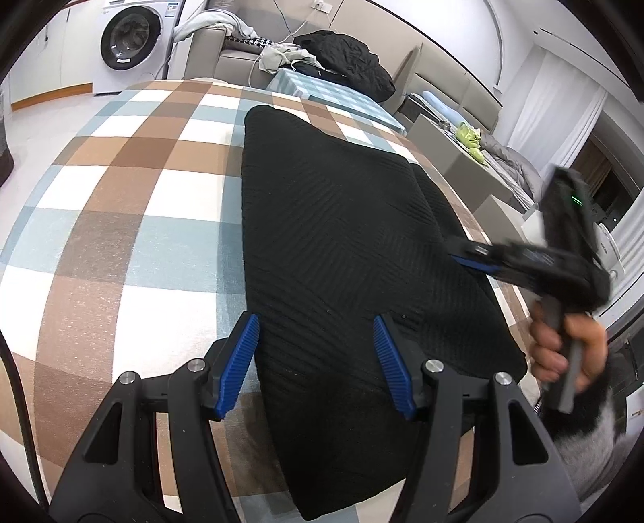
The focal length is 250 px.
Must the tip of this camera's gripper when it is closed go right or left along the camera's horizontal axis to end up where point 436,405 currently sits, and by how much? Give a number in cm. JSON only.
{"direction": "right", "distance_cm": 3.7}

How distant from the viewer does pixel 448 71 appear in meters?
2.264

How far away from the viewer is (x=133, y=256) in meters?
0.150

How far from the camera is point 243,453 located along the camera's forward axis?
103 millimetres

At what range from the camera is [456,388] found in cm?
6.1

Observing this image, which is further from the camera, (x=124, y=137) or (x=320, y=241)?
(x=124, y=137)

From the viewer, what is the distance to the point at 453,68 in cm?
223.7

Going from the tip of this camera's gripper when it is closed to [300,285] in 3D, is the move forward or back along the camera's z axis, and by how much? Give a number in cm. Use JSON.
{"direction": "forward", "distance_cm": 2.5}

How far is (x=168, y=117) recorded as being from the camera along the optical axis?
282 millimetres

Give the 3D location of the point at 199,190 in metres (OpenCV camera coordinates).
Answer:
(-0.109, -0.059, 0.216)

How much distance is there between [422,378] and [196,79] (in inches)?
69.87

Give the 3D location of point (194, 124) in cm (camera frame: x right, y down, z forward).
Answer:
(-16.7, -17.9, 28.8)

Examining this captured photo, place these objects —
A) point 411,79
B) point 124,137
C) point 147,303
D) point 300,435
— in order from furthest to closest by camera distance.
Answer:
1. point 411,79
2. point 124,137
3. point 147,303
4. point 300,435

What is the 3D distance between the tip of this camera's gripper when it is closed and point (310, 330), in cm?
1.4

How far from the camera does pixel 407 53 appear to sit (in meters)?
2.177

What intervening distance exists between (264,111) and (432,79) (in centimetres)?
335.1

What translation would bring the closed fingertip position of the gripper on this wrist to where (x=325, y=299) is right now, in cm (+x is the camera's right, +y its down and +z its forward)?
(0.8, -0.4, 2.7)

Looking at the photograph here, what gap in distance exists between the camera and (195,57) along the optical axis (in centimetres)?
108.9

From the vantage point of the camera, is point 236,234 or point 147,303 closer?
point 147,303

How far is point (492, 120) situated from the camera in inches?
116.18

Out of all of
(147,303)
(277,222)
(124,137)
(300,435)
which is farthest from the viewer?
(124,137)

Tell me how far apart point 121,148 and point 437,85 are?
11.760ft

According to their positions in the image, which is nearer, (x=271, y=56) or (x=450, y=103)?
(x=271, y=56)

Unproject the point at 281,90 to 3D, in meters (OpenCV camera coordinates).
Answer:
(-0.177, -0.906, 1.173)

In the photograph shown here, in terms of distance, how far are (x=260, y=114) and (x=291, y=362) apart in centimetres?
28.4

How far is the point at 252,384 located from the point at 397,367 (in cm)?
9.5

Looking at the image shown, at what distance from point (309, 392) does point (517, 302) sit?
45.1 cm
